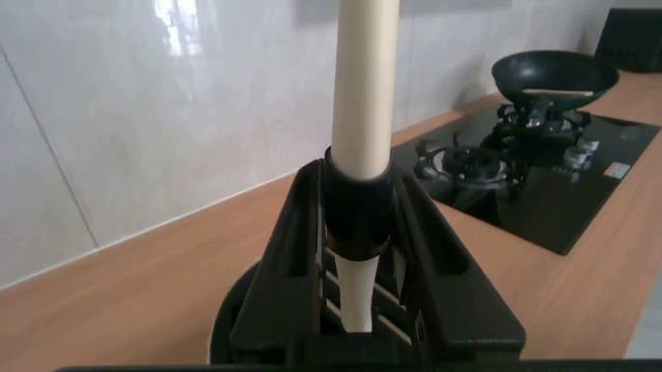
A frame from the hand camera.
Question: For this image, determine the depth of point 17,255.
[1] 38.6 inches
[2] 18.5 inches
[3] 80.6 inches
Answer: [2] 18.5 inches

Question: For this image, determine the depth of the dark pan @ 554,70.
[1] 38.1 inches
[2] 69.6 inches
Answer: [1] 38.1 inches

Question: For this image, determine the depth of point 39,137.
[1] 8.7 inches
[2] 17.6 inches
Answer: [2] 17.6 inches

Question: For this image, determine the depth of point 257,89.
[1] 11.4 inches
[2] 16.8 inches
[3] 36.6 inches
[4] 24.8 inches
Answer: [4] 24.8 inches

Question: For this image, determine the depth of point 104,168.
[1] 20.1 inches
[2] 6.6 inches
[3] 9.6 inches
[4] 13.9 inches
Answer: [1] 20.1 inches

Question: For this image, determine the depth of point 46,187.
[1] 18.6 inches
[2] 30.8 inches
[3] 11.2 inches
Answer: [1] 18.6 inches

